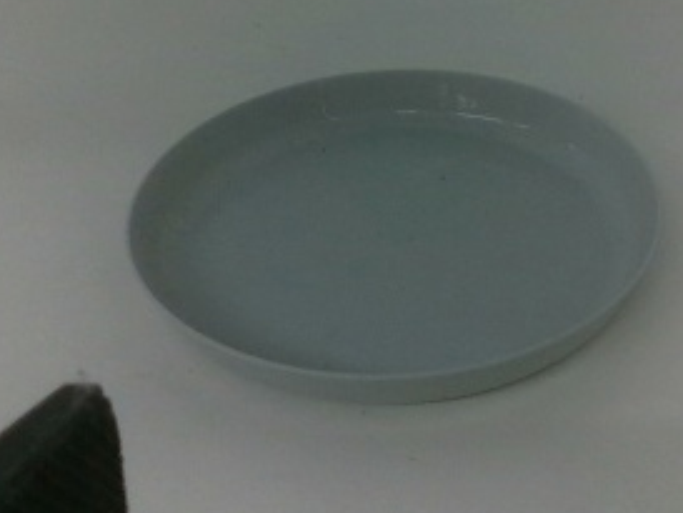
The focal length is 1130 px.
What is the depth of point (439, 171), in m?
0.437
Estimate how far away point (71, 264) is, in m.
0.404
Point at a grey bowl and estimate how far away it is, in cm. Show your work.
Pixel: (394, 228)
Edges: (128, 236), (654, 236)
Size in the image = 654 - 128 = 526 px
True size ≈ 17.9 cm
Distance = focal length × true size / size in the image = 1130 × 17.9 / 526 = 38.5 cm
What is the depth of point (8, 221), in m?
0.426
